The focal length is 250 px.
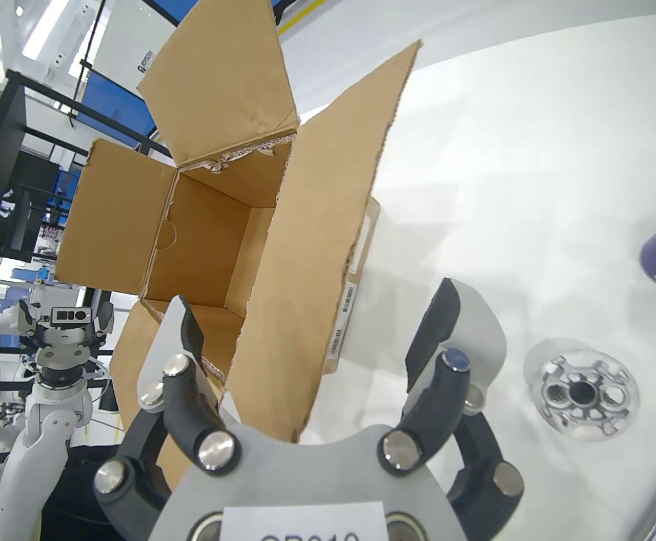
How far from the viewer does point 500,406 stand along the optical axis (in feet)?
0.711

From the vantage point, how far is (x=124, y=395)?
30.2 cm

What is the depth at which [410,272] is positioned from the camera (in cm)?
29.1

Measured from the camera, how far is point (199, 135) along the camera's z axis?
0.316 m

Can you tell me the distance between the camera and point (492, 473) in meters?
0.065

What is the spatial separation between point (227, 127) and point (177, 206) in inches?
8.57

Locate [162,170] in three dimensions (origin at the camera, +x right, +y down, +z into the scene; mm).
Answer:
(-270, -175, 404)

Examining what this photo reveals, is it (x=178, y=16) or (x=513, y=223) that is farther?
(x=178, y=16)

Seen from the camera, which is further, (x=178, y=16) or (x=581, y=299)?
(x=178, y=16)

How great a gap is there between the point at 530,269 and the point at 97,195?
55.7 centimetres

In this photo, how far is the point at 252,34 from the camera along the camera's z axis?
0.184 metres

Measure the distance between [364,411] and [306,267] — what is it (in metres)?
0.238

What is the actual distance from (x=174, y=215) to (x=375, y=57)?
4.396 feet

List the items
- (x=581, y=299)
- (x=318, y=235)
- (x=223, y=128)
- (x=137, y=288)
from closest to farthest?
(x=318, y=235)
(x=581, y=299)
(x=223, y=128)
(x=137, y=288)

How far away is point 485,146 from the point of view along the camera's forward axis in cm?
26.2

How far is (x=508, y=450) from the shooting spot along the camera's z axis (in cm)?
20.6

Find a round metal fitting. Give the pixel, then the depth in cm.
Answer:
(585, 394), 15.1 cm

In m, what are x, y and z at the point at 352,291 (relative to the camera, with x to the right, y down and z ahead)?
(0.039, 0.024, 0.322)
